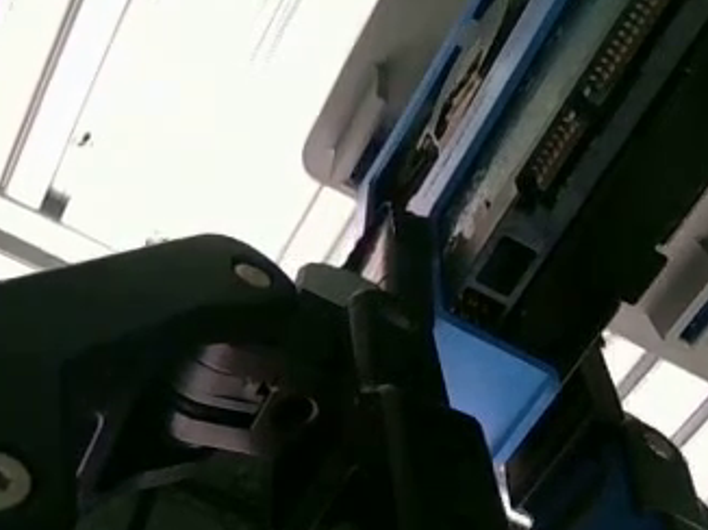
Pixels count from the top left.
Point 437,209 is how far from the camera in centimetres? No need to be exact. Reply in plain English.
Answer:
Around 16 centimeters.
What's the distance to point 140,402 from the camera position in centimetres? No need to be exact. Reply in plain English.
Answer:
Somewhere near 10 centimeters.
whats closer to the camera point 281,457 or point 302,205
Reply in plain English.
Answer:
Going with point 281,457.
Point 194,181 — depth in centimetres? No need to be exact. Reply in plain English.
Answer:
Its depth is about 33 centimeters.
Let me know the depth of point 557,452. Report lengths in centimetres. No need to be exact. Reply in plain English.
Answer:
13 centimeters, roughly.
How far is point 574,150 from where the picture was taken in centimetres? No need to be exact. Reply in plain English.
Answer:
Looks like 12 centimeters.
